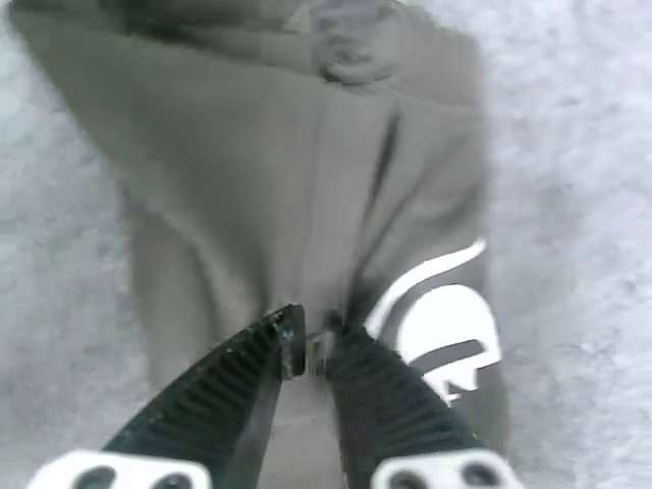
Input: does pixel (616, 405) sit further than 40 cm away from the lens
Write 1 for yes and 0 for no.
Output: 0
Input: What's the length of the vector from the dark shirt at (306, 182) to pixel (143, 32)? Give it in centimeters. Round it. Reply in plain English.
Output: Between the dark shirt at (306, 182) and pixel (143, 32), the distance is 7 cm.
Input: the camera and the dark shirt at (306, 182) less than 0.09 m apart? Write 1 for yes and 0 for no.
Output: 0
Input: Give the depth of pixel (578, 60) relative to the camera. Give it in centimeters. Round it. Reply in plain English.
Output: The depth of pixel (578, 60) is 16 cm.
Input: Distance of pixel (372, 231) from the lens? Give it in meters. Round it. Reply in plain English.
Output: The z-distance from the camera to pixel (372, 231) is 0.16 m.
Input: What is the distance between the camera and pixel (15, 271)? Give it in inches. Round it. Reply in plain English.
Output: Seen from the camera, pixel (15, 271) lies at a depth of 6 in.
